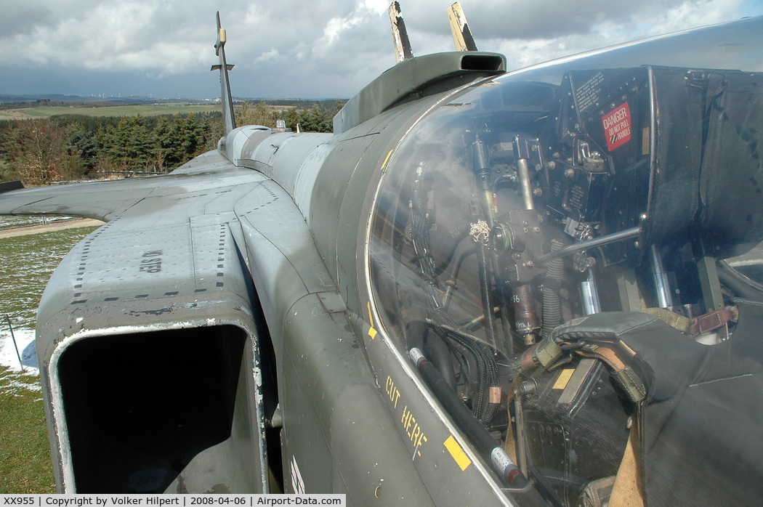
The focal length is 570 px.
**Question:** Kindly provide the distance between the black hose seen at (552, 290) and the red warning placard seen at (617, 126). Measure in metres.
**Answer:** Around 0.313 meters

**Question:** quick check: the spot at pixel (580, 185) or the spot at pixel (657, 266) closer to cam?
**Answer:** The spot at pixel (657, 266)

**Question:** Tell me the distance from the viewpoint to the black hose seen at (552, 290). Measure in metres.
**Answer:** Around 0.874 meters

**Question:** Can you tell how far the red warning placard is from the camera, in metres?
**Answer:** Around 0.959 meters

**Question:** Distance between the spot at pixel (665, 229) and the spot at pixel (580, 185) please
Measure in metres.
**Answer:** Around 0.161 meters

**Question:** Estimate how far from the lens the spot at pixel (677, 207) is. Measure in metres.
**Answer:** Around 0.849 meters

